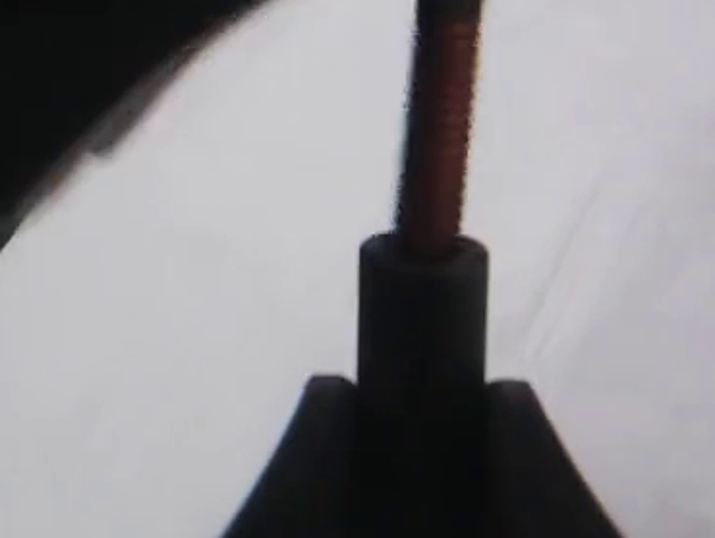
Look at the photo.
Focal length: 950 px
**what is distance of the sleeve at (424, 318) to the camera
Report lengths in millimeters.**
approximately 112 millimeters

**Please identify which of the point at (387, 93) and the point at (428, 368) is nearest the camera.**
the point at (428, 368)

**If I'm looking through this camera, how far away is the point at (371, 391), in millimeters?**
approximately 115 millimeters

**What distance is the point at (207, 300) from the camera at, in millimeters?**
approximately 480 millimeters

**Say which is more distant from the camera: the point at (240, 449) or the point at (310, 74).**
the point at (310, 74)

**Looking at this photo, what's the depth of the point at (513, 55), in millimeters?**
approximately 477 millimeters

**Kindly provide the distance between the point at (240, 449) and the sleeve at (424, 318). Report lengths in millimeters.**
approximately 317 millimeters

